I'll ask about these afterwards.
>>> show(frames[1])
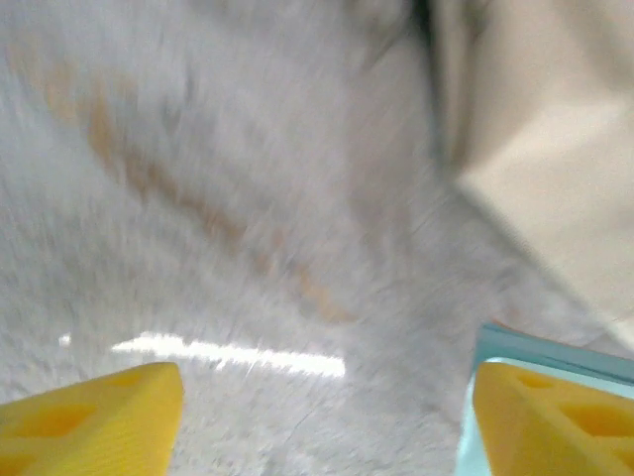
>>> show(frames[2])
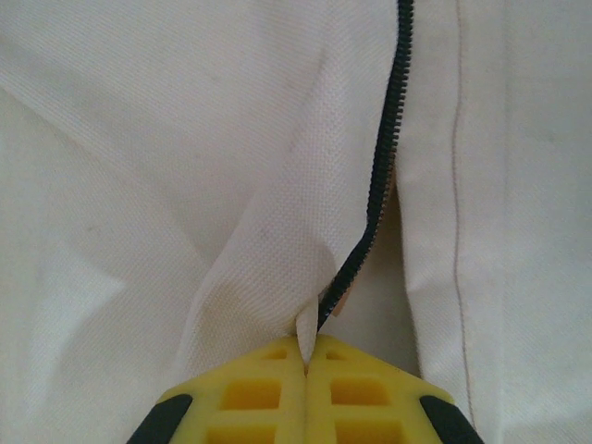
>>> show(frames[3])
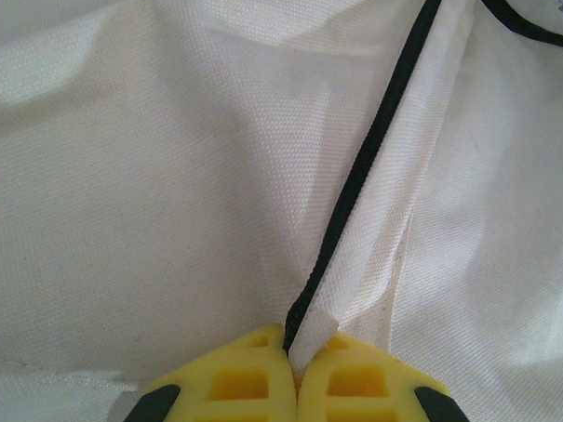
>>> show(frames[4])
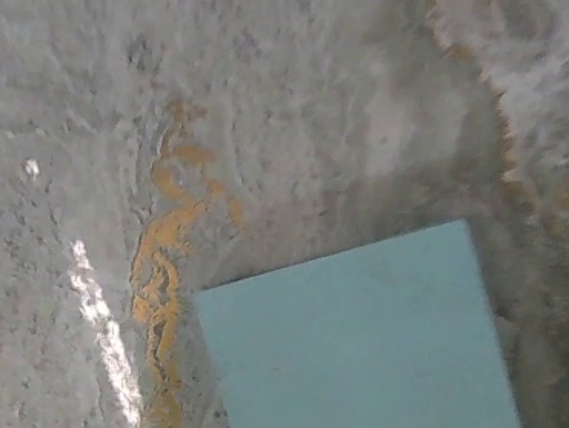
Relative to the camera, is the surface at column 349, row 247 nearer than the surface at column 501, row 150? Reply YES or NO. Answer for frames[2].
YES
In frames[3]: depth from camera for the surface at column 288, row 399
0.06 meters
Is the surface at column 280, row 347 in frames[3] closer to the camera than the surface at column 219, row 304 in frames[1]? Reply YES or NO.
YES
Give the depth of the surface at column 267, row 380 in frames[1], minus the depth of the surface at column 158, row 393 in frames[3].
0.08 meters
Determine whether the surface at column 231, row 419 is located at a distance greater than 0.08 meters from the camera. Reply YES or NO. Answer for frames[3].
NO
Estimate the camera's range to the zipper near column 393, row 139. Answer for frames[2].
0.10 meters
